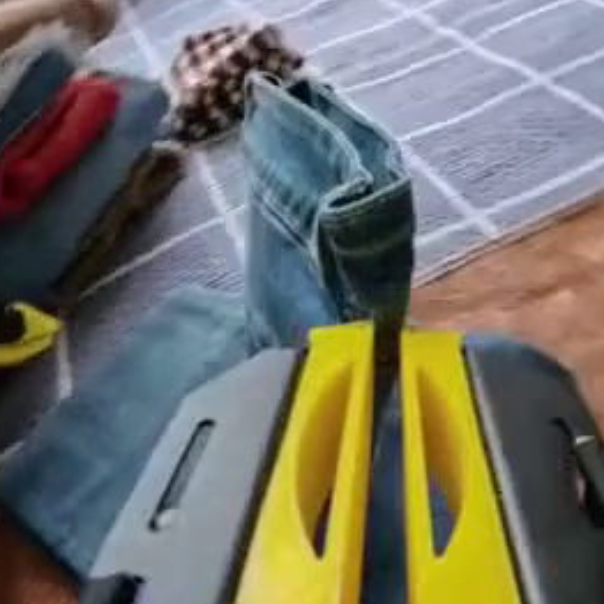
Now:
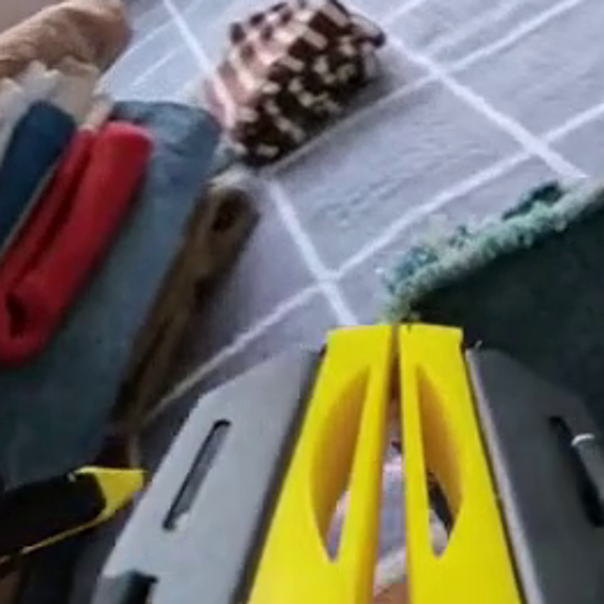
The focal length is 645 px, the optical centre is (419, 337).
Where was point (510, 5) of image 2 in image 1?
[403, 52]
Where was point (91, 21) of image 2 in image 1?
[92, 5]
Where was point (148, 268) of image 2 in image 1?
[102, 185]
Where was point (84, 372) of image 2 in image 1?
[42, 244]
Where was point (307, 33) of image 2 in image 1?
[245, 48]
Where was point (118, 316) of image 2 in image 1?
[74, 213]
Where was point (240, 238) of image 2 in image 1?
[168, 187]
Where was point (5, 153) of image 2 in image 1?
[22, 78]
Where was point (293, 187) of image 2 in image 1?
[214, 157]
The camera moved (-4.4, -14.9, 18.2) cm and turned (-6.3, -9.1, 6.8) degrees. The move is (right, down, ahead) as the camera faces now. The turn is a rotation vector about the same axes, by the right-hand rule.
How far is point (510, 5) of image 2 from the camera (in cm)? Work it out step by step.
Same point in image 1: (403, 52)
Lens distortion: too large to triangulate
Estimated depth ≈ 67.7 cm
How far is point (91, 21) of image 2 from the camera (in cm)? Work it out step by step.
Same point in image 1: (92, 5)
Lens distortion: too large to triangulate
Estimated depth ≈ 50.5 cm
